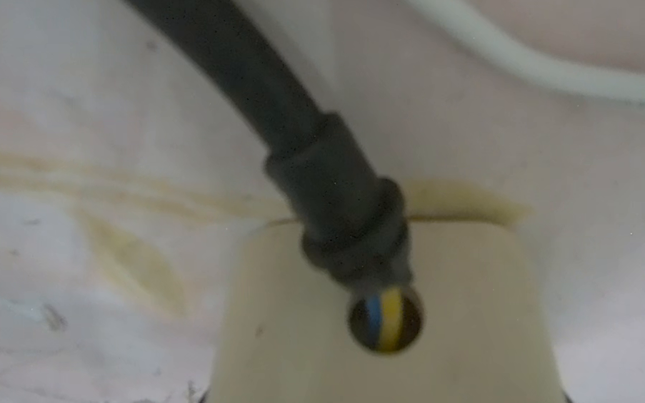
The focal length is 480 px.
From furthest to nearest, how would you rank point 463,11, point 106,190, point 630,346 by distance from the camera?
1. point 630,346
2. point 106,190
3. point 463,11

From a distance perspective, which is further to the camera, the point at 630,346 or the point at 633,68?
the point at 630,346

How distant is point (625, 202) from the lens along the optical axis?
6.9 cm

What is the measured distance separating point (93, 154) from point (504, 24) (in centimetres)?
5.5

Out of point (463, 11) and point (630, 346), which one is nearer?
point (463, 11)

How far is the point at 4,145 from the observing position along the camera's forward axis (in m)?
0.069

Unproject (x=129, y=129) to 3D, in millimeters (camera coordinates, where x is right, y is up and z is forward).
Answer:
(-24, 9, 64)

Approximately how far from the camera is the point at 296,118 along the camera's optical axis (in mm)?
54

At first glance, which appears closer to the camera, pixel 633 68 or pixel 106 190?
pixel 633 68

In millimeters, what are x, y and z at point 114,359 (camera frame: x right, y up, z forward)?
(-42, -29, 114)

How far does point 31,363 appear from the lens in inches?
4.54

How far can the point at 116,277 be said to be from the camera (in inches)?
3.60

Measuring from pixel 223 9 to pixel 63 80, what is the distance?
23mm

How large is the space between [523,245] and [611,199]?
0.052 feet

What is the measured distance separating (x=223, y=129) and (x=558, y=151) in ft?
0.146

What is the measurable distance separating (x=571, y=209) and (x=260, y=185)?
1.85 inches

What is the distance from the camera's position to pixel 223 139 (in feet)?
0.211

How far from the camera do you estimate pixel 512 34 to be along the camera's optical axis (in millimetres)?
50

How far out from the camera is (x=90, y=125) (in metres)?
0.064

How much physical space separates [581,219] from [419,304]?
0.096 ft

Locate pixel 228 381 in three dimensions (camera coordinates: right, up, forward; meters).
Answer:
(-0.012, -0.021, 0.070)

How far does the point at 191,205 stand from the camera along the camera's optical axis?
7.4cm

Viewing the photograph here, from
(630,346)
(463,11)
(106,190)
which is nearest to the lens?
(463,11)
